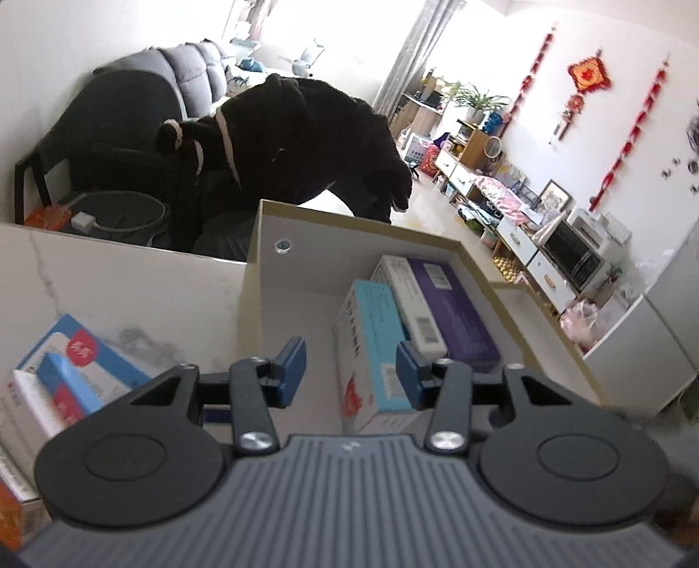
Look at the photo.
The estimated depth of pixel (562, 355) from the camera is 0.440 m.
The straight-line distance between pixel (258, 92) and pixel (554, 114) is 2.647 m.
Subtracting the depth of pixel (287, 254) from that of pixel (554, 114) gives 1.858 m.
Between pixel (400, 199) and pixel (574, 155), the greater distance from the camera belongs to pixel (574, 155).
